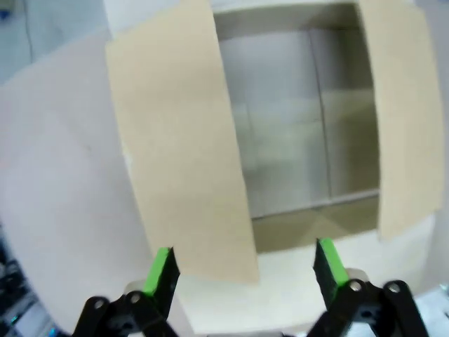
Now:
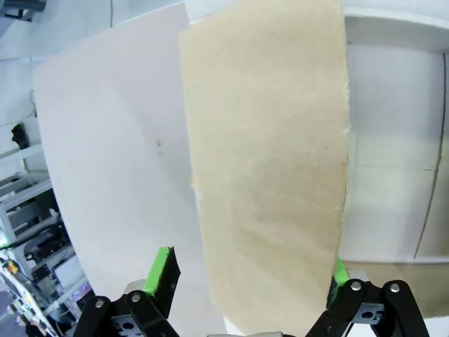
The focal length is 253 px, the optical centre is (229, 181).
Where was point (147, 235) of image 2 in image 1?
[94, 240]
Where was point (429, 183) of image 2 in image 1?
[320, 131]
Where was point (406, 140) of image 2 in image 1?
[289, 101]
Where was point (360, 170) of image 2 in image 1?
[257, 133]
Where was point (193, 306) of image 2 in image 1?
hidden
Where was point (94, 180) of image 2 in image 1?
[40, 198]
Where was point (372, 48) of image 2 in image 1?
[248, 39]
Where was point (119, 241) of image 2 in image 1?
[70, 255]
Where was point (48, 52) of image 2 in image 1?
out of view
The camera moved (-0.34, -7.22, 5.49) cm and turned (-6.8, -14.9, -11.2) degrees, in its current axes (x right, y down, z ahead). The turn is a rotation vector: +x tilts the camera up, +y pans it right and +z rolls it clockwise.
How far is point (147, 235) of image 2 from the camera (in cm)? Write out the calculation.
In image 1: (94, 240)
Lens distortion: too large to triangulate
Estimated depth ≈ 38.7 cm
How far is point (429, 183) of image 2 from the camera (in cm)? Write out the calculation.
In image 1: (320, 131)
Lens distortion: too large to triangulate
Estimated depth ≈ 21.6 cm
